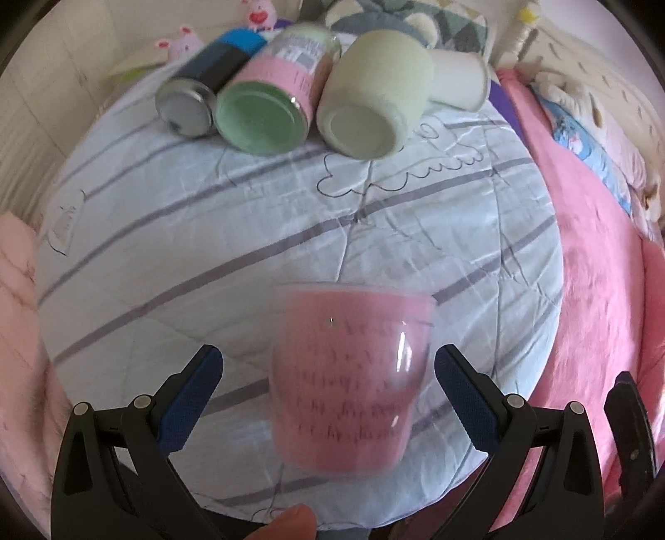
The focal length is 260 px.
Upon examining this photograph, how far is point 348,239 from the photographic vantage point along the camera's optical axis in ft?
0.49

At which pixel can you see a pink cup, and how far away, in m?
[349,386], 0.074 m

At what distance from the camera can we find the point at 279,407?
8.4cm

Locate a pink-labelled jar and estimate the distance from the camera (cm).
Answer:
[274, 100], 12.1 cm

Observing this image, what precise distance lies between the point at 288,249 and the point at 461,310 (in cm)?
11.0

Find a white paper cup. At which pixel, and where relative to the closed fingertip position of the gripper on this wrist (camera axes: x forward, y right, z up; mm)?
[457, 79], offset (32, 121, 214)

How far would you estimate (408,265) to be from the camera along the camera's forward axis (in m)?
0.15

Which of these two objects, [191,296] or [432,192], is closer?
[191,296]

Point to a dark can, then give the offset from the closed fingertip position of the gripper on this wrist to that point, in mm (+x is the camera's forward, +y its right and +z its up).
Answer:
(208, 79), offset (-5, -82, 170)

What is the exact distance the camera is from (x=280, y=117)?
0.13 meters

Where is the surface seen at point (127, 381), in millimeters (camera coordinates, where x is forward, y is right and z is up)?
(110, -122, -66)

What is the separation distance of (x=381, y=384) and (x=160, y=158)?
8.59 inches

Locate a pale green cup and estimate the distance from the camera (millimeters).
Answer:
(370, 100), 121 millimeters

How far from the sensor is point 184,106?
13.6cm

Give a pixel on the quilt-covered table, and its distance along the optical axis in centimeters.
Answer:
(291,233), 14.8 centimeters

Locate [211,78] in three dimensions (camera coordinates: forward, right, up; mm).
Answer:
(127, -81, 137)

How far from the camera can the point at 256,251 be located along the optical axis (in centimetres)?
14.3

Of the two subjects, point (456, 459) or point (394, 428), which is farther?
point (456, 459)

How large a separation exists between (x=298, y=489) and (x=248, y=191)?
0.18m

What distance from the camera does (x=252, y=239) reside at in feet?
0.48

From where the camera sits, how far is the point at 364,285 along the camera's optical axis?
140mm

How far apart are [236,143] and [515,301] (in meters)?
0.23

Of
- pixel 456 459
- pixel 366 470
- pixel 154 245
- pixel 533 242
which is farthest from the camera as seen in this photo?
pixel 533 242
